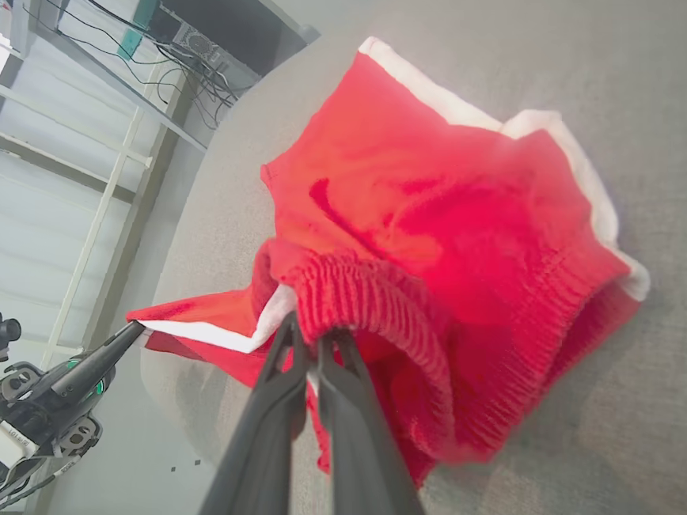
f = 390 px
- In three-dimensional space, how far apart are the garment @ (435, 231) and the spot at pixel (179, 51)? Spell it out.
- One hundred twenty-one centimetres
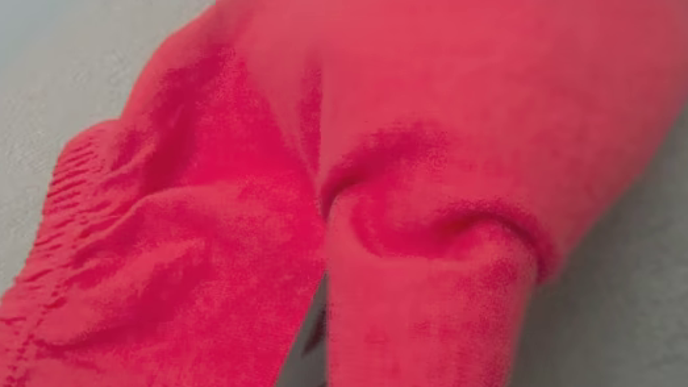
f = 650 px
- In three-dimensional space, how far apart are the spot at pixel (622, 232) and the spot at pixel (540, 366)? Spell it out.
- Three centimetres
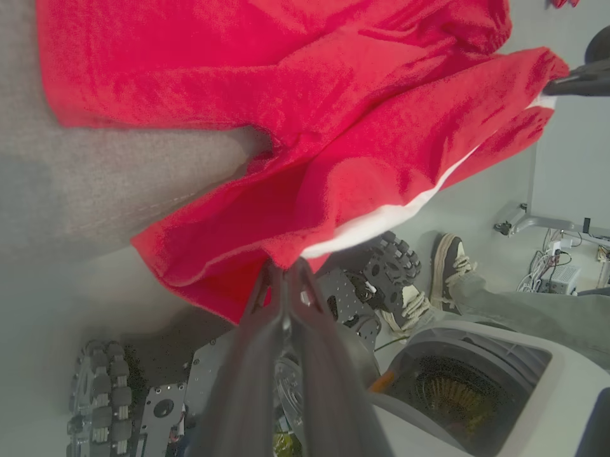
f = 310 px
- In three-dimensional space, how far apart are the spot at pixel (271, 42) and the garment @ (330, 127)? Spell it out.
- Five centimetres
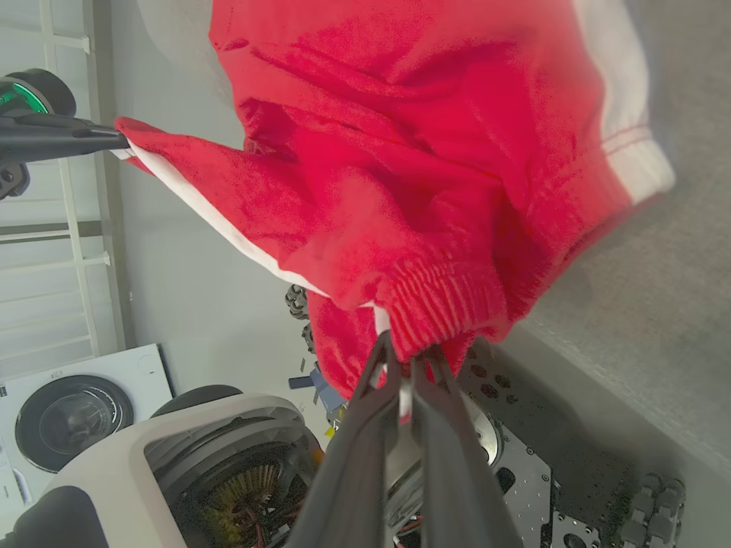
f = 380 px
- In three-dimensional space, how far apart are the spot at pixel (568, 402) and the spot at pixel (703, 346)? Spell it out.
- Six centimetres
